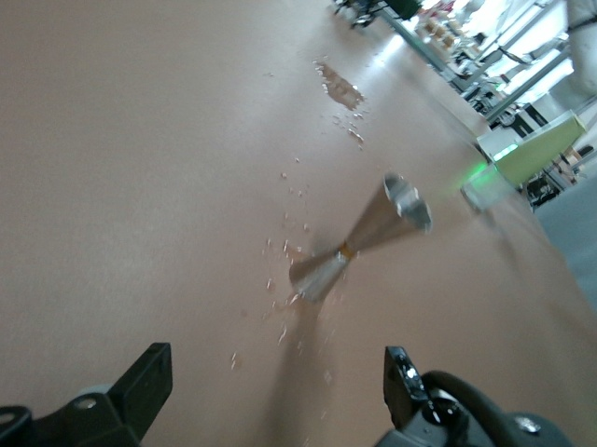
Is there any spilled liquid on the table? Yes, there are drops and a small puddle of clear liquid on the table.
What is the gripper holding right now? The gripper isn't holding anything.
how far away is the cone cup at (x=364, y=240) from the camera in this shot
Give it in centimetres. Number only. 27.6
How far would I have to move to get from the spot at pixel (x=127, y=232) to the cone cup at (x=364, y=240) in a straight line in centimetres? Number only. 16.8
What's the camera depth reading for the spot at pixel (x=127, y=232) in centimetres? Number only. 23.9
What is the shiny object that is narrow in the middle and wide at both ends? It looks like a metal double-ended measuring cup, or jigger.
